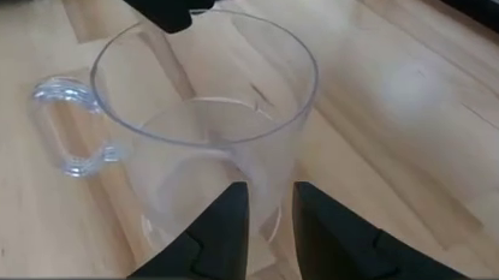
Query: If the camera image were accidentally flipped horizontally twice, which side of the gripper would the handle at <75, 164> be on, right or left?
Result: left
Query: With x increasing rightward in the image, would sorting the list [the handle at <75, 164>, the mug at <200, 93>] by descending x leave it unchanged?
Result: no
